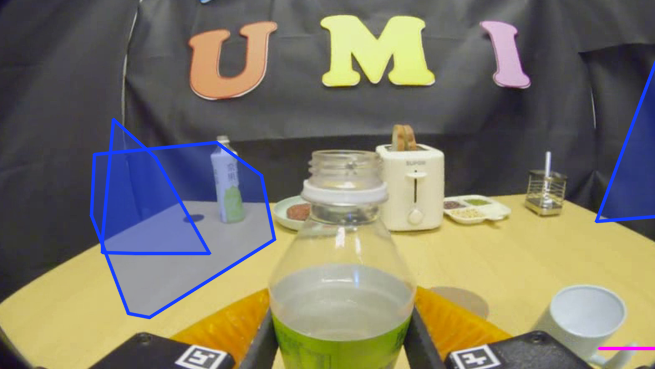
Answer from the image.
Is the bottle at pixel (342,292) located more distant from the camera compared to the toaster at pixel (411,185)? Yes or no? No
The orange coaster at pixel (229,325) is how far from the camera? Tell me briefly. It's about 9.8 centimetres away.
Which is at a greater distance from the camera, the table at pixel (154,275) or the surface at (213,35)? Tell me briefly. The surface at (213,35) lies farther out.
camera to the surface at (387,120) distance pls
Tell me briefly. 73.7 centimetres, roughly.
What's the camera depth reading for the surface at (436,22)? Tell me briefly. 67.2 centimetres.
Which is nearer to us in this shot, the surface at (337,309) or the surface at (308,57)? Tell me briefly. the surface at (337,309)
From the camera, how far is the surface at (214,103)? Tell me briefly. Roughly 75.9 centimetres.
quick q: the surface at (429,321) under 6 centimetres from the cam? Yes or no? No
